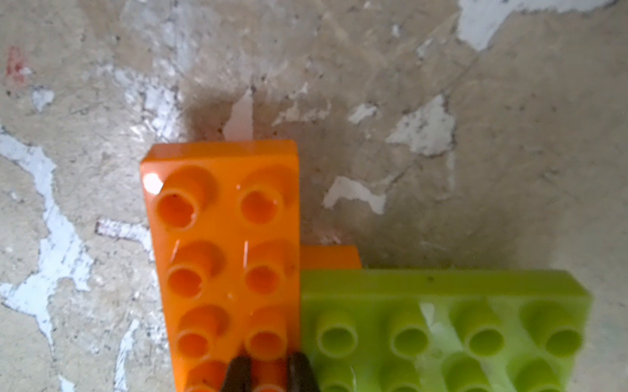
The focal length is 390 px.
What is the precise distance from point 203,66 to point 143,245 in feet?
0.16

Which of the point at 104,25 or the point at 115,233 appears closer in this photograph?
the point at 104,25

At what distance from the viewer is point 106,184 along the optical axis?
0.10 m

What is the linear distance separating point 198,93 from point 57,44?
3.4 cm

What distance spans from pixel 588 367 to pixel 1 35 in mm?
180

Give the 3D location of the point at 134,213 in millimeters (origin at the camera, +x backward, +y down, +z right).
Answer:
(-101, 4, -48)

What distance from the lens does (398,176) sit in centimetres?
10.2

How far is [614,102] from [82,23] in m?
0.12

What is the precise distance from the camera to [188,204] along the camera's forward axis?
80 millimetres

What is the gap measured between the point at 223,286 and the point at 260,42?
51 mm

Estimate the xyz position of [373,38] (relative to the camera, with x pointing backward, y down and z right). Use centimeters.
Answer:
(-8.6, -3.3, 1.3)

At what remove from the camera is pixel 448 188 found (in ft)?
0.34

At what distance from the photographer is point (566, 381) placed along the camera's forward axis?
10.4 cm

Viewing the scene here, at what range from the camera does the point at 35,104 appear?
86mm

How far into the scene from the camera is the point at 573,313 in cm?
9.6

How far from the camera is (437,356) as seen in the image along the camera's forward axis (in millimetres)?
100

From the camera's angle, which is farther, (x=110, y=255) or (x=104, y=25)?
(x=110, y=255)

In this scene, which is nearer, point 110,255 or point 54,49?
point 54,49

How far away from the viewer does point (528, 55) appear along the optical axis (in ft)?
0.30

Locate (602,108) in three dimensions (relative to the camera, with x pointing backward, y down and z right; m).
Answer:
(-0.098, -0.020, 0.066)

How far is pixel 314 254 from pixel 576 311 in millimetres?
58
